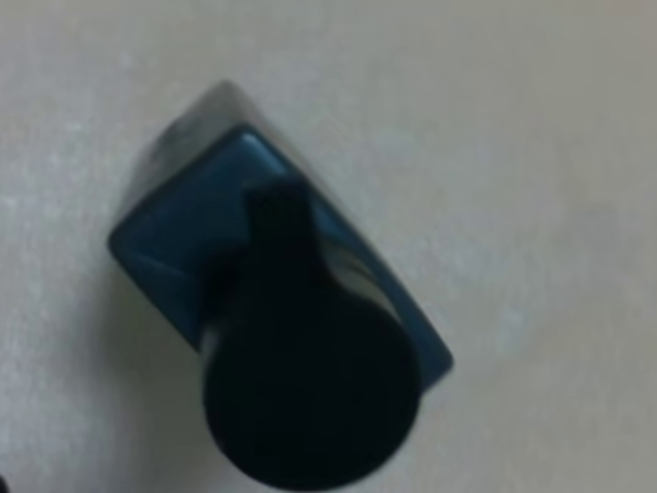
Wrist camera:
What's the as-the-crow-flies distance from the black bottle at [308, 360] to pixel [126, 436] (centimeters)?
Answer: 15.9 centimeters.
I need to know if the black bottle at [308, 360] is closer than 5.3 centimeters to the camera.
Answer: No.
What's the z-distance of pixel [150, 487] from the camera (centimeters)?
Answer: 27.5 centimeters.
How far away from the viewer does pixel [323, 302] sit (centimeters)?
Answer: 12.5 centimeters.
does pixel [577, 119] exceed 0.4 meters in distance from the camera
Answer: No.
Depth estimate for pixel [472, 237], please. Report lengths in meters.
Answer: 0.271 meters.
